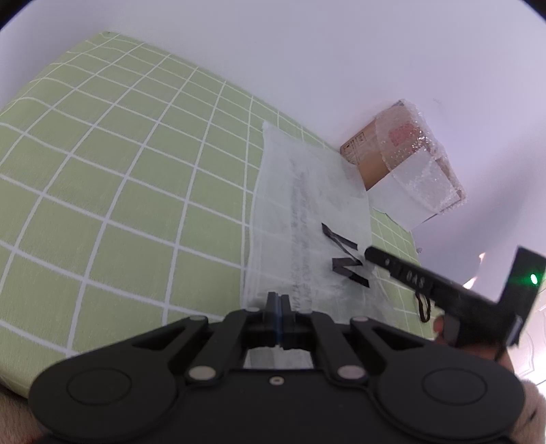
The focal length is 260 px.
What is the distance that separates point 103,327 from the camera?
0.329 ft

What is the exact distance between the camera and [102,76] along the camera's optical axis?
179 millimetres

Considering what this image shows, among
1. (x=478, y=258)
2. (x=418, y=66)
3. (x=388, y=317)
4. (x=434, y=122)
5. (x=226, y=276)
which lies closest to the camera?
(x=226, y=276)

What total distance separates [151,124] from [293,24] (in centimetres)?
26.7

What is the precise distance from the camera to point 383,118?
1.222ft

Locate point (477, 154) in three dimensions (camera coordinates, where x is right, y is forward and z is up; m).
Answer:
(0.480, 0.451, 0.200)

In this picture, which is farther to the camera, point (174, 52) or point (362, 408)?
point (174, 52)

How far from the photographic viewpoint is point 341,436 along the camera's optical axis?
39mm

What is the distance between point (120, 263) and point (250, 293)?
91 mm

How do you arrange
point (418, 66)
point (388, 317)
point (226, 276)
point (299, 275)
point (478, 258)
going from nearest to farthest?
1. point (226, 276)
2. point (299, 275)
3. point (388, 317)
4. point (418, 66)
5. point (478, 258)

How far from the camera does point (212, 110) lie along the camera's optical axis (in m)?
0.27

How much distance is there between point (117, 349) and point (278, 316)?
7.0 centimetres

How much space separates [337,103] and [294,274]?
0.33 m

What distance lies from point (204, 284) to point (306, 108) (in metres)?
0.36

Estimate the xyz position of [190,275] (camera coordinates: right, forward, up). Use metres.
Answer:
(-0.057, 0.151, -0.024)

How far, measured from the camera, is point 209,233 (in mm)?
178

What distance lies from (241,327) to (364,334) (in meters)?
0.04

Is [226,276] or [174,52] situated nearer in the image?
[226,276]

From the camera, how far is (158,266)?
0.14 m

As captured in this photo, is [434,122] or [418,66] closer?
[418,66]

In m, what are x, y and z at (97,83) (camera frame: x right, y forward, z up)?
(-0.188, 0.169, 0.157)

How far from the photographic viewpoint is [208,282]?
0.16 meters

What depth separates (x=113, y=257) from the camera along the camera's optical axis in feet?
0.40
